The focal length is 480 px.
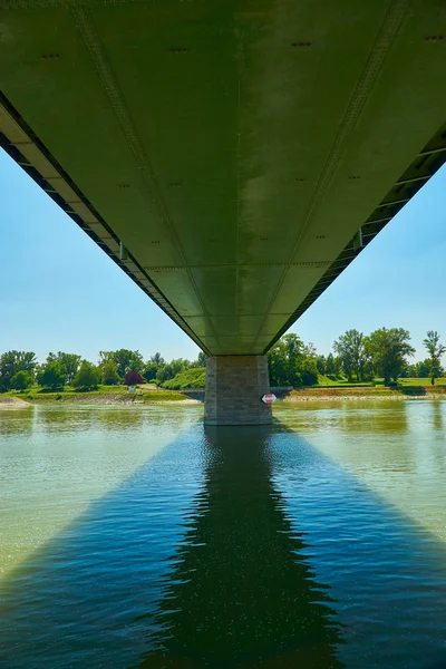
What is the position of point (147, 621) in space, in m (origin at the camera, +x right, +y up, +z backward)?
(-1.24, -4.72, -7.96)

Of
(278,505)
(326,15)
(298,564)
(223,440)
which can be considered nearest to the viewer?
(326,15)

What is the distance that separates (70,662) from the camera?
22.1 feet

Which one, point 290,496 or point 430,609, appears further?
point 290,496

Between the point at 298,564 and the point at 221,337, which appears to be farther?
the point at 221,337

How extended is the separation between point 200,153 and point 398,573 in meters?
9.53

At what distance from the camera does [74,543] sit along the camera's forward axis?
12.3m

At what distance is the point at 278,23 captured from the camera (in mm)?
6512

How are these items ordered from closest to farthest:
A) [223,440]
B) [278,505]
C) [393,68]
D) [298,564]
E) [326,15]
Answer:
[326,15] → [393,68] → [298,564] → [278,505] → [223,440]

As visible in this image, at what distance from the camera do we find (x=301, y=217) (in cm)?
1402

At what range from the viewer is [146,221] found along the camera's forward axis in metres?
14.0

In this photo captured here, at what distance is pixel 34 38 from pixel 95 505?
46.2 ft

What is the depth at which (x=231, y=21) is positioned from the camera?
6441mm

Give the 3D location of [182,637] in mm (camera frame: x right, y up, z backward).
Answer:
(-621, -4620, -7398)

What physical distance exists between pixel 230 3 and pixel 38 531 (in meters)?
13.2

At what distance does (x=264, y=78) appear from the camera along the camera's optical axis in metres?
7.73

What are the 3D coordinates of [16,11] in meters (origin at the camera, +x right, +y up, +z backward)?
(-2.60, 4.05, -6.09)

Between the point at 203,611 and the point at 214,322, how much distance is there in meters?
23.3

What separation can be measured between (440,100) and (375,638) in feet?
29.0

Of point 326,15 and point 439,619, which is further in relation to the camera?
point 439,619

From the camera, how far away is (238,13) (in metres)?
6.30

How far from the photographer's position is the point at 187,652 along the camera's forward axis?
22.8ft

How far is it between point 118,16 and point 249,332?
29.6 meters
